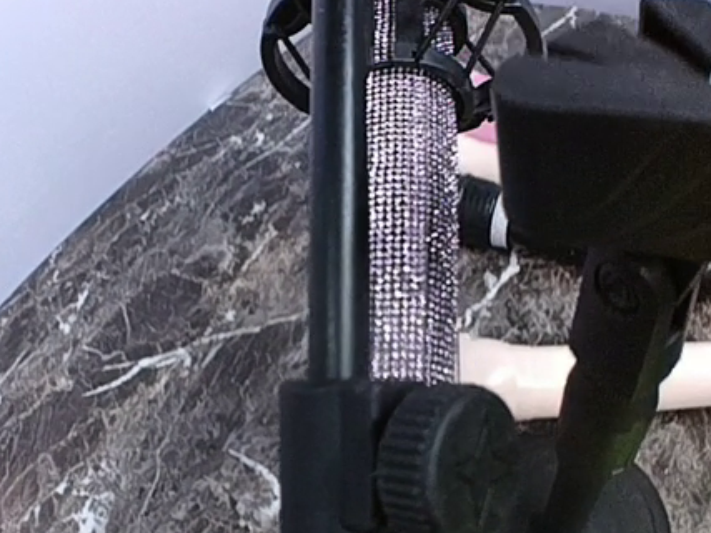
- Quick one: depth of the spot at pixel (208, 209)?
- In this image, the depth of the spot at pixel (208, 209) is roughly 45.7cm.
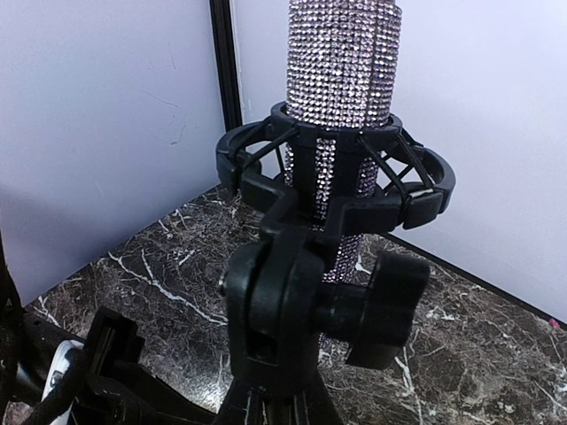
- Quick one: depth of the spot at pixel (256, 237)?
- In this image, the depth of the spot at pixel (256, 237) is roughly 51.7cm.
